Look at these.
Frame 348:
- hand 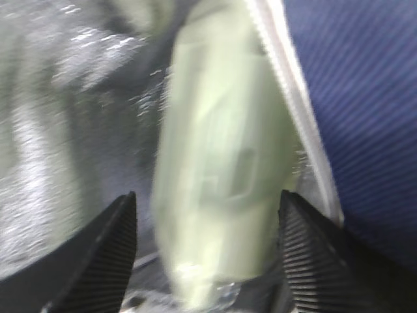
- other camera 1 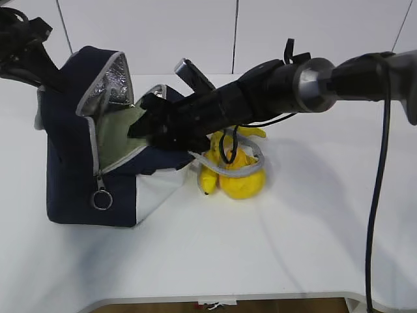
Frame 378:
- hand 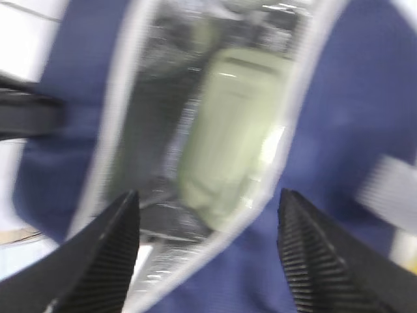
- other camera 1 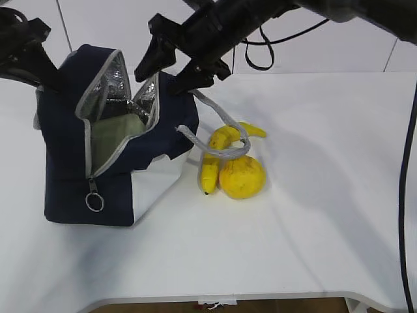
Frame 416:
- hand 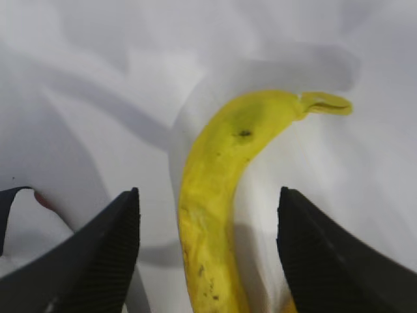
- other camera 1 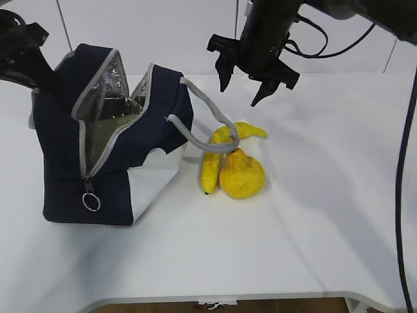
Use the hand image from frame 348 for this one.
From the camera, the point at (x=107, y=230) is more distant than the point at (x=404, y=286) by 2.7 cm.
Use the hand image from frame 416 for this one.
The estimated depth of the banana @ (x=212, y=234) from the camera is 20.7 cm.
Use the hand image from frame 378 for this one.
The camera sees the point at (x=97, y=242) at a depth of 8.3 cm.
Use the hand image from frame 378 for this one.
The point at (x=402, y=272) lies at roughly 7.0 cm from the camera.
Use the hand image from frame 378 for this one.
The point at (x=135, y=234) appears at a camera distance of 11.2 cm.
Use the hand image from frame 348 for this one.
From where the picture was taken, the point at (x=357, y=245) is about 8.2 cm away.
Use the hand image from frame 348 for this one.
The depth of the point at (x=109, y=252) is 9.0 cm.
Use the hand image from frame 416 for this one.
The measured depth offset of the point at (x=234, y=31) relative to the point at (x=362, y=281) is 15.5 cm.
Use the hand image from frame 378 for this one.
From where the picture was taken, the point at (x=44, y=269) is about 7.2 cm away.
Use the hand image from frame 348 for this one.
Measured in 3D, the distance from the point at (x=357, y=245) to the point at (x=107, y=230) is 6.7 cm.
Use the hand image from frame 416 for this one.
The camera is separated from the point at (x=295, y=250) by 10.1 cm.
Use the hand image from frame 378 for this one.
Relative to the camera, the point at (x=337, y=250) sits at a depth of 7.8 cm.
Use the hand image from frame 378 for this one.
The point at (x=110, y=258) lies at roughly 8.9 cm from the camera.
